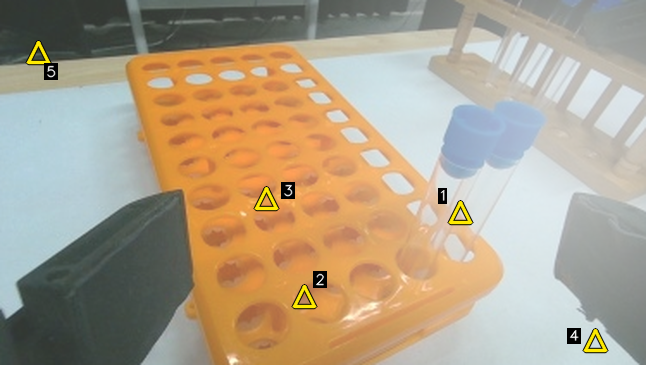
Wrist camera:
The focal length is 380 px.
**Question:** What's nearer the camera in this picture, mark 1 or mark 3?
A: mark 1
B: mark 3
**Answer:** A

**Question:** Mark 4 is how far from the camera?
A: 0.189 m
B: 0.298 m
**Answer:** A

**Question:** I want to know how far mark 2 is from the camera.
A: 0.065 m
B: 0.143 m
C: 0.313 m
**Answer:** B

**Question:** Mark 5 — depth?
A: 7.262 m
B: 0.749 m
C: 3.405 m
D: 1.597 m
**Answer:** D

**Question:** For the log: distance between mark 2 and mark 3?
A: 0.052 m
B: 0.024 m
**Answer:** A

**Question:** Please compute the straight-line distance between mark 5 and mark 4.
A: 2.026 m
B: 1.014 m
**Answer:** A

